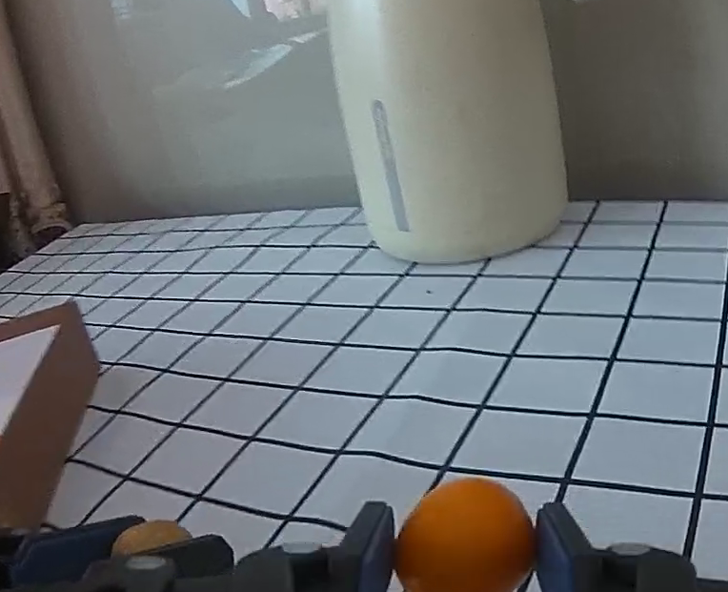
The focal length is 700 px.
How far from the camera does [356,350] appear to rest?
0.361 metres

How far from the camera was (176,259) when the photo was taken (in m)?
0.564

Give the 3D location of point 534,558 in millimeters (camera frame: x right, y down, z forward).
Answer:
(32, 50, 126)

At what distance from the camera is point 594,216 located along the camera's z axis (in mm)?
446

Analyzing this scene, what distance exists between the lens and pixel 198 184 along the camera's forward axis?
0.695m

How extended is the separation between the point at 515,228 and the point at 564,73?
14.1 cm

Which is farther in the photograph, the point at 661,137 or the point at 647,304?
the point at 661,137

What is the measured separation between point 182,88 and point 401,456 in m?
0.500

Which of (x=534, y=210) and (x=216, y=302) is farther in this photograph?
(x=216, y=302)

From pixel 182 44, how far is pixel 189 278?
257mm

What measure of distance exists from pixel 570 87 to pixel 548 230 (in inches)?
4.82

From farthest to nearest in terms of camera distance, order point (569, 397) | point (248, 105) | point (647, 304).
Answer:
1. point (248, 105)
2. point (647, 304)
3. point (569, 397)

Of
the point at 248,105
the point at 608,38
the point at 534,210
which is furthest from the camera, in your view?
the point at 248,105

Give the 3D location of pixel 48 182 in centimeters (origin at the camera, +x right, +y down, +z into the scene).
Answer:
(-38.2, -13.9, 78.9)

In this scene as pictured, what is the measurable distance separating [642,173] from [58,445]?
41.3cm

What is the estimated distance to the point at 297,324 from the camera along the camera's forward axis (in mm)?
405

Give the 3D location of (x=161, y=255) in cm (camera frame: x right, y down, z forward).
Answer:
(-17.2, -3.5, 58.6)

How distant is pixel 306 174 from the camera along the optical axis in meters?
0.625

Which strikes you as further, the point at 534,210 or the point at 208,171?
the point at 208,171

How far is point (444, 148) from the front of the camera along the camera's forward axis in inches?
15.44

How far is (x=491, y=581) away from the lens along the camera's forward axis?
12.3 centimetres

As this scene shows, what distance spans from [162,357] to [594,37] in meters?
0.351

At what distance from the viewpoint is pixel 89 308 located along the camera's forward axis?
514 millimetres
